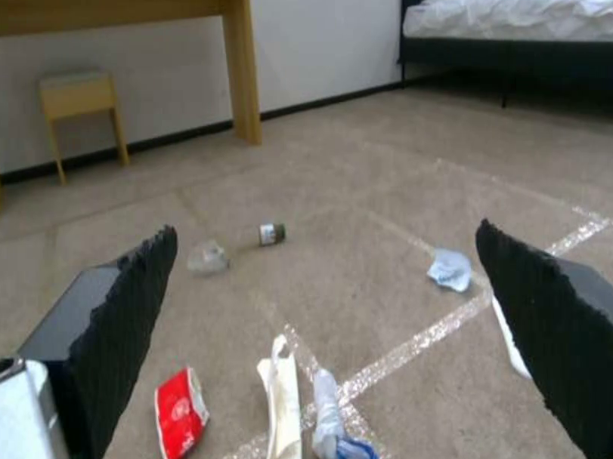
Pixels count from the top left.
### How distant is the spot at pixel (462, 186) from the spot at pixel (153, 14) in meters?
Roughly 1.77 m.

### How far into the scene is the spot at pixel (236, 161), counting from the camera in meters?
Roughly 1.98 m.

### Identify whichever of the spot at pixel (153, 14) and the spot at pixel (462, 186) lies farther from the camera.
The spot at pixel (153, 14).

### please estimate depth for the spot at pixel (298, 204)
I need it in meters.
Roughly 1.50 m.

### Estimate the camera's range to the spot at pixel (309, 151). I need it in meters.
Roughly 2.04 m.

